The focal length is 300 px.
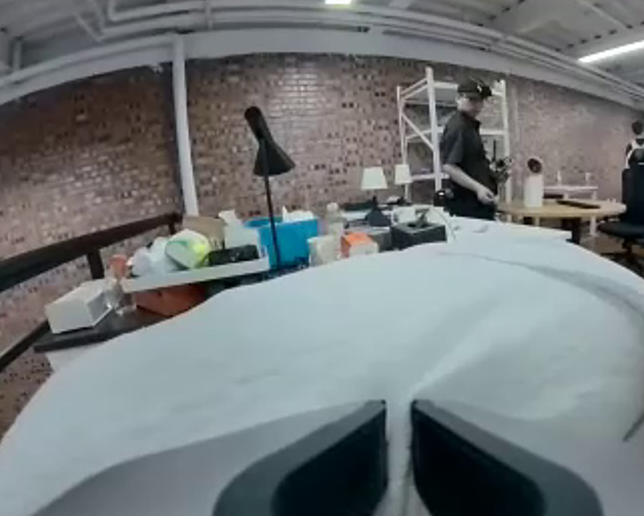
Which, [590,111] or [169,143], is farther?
[590,111]

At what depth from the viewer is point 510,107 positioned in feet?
10.504

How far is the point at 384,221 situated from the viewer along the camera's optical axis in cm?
213.4

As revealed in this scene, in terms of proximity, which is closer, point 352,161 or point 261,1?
point 261,1

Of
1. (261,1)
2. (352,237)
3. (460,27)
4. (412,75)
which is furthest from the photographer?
(412,75)

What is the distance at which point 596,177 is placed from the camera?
3729 millimetres

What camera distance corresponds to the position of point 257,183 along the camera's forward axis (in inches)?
112.14

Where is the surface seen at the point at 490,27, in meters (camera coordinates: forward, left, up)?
(2.785, -1.918, 2.874)

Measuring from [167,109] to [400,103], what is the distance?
7.350ft

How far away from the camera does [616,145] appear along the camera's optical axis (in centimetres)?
373.5

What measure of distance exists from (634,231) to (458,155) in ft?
6.407

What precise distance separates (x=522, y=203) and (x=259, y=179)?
7.495 ft

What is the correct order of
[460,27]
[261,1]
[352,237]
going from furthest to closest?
[460,27] > [261,1] > [352,237]

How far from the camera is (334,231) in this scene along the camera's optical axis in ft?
3.933

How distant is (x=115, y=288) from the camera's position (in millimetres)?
904

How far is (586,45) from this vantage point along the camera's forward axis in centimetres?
274.9

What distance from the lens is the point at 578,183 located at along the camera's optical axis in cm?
365.6

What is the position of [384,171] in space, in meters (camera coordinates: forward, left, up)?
(3.064, -0.632, 0.912)

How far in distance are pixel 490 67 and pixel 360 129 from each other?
6.468 ft

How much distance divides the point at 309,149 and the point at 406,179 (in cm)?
99.5

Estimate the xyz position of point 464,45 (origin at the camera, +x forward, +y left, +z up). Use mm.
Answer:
(2887, -1577, 2564)

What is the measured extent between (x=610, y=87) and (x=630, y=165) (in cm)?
307.1

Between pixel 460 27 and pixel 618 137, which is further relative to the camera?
pixel 618 137
